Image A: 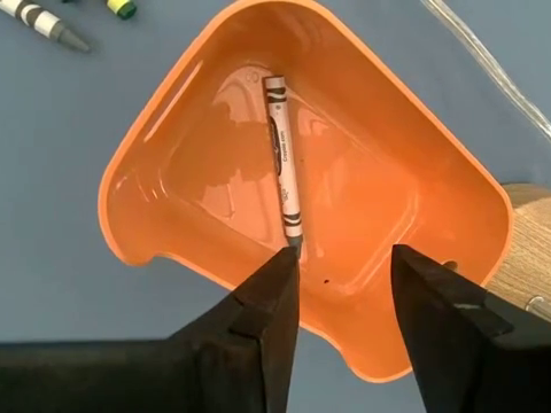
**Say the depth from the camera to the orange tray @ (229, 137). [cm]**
17.6 cm

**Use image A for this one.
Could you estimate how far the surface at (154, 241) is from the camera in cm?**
14.2 cm

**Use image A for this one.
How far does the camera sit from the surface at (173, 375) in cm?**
3.7 cm

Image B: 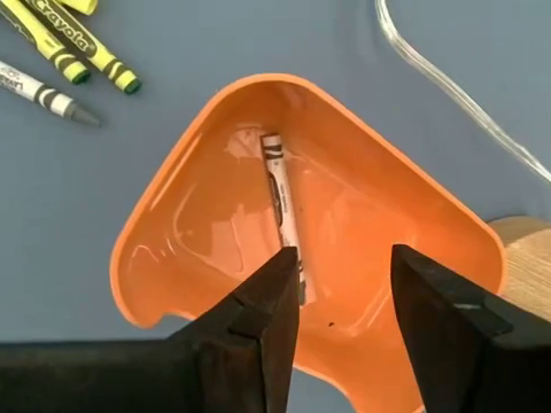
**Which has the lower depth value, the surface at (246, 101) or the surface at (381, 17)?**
the surface at (246, 101)

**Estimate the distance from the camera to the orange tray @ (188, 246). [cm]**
18.7 cm

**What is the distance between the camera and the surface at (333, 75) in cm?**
18.8 cm

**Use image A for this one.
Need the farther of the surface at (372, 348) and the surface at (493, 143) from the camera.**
the surface at (493, 143)

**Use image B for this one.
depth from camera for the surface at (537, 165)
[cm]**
21.2 cm

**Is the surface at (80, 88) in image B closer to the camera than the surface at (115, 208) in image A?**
no

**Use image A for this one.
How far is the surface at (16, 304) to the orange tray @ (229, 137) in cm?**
12.1 cm

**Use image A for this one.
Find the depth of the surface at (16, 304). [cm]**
17.8 cm

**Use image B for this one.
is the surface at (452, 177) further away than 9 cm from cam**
yes

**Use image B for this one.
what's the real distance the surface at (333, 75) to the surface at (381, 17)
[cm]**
3.8 cm

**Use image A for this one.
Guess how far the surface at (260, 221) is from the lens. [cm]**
19.0 cm

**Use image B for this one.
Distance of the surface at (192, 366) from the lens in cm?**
3.6 cm

